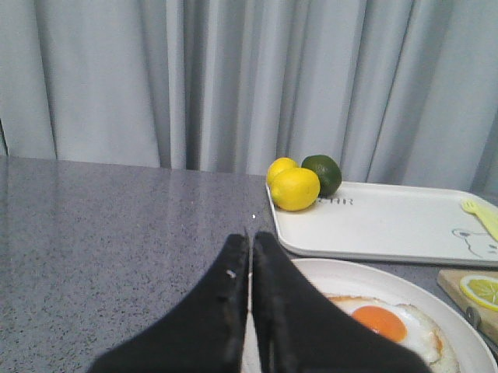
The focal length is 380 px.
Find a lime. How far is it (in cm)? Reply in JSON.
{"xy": [322, 165], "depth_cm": 62.5}
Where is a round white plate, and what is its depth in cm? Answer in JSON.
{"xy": [332, 276], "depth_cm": 38.2}
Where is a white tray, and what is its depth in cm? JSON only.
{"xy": [370, 221], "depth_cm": 55.8}
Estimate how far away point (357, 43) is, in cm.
67.6
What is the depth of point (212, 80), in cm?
70.7
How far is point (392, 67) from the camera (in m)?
0.697
